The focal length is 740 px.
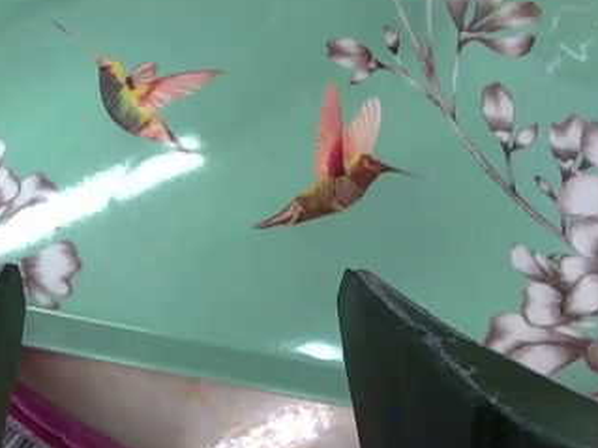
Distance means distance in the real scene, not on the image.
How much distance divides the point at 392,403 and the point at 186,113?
0.22m

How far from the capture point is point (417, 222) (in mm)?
316

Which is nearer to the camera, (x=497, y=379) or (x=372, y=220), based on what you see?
(x=497, y=379)

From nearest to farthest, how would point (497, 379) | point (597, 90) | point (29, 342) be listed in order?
point (497, 379), point (29, 342), point (597, 90)

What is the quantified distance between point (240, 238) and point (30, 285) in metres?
0.09

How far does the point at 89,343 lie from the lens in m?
0.30

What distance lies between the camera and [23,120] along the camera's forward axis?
30.4cm

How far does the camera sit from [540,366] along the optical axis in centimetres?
32.2

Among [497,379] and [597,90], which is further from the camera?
[597,90]

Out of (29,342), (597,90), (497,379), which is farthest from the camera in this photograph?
(597,90)

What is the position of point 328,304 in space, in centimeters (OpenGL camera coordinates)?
(1.2, -3.3, -31.5)

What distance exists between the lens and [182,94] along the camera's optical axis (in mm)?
308

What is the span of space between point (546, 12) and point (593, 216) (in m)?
0.09

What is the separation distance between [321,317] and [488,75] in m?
0.12

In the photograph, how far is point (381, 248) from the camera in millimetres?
316

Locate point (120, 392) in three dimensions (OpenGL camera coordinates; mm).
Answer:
(-77, -73, -314)

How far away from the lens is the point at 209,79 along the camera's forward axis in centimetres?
30.8

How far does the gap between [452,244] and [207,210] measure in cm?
10.3

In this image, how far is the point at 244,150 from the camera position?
0.31 metres

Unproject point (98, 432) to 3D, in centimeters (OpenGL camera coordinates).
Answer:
(-8.4, -8.7, -30.2)

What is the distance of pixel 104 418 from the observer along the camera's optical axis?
0.31 meters

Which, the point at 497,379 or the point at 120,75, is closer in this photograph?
the point at 497,379

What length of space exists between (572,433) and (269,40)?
25.5 cm
